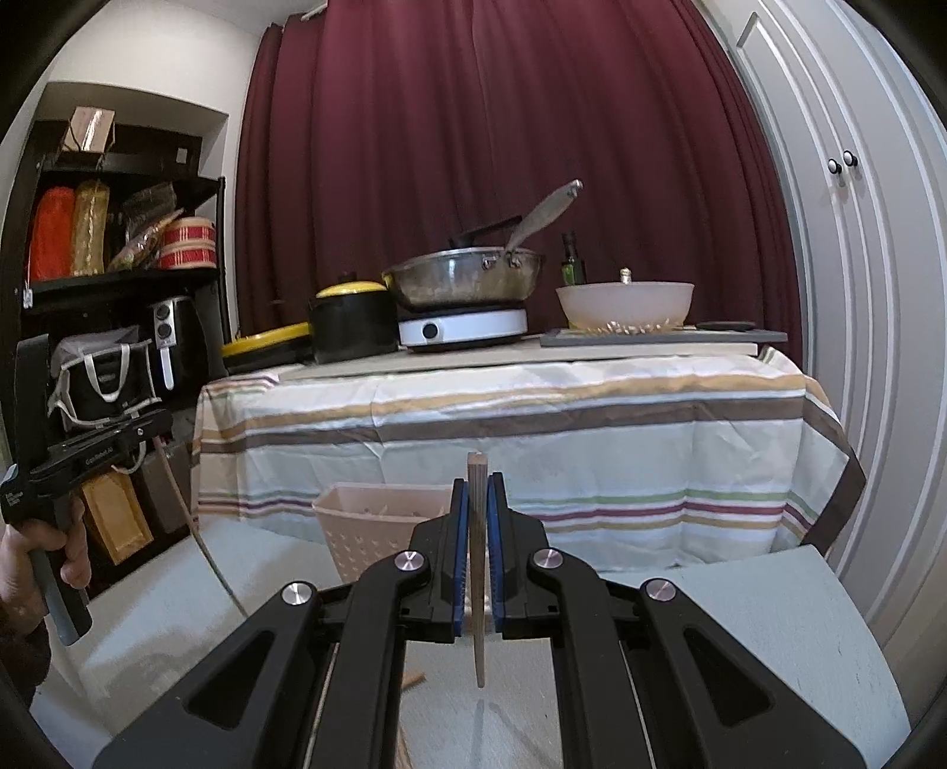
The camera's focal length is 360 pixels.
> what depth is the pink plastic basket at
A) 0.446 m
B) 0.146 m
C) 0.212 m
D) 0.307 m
D) 0.307 m
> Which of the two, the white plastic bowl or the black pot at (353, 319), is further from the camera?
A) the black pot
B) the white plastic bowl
A) the black pot
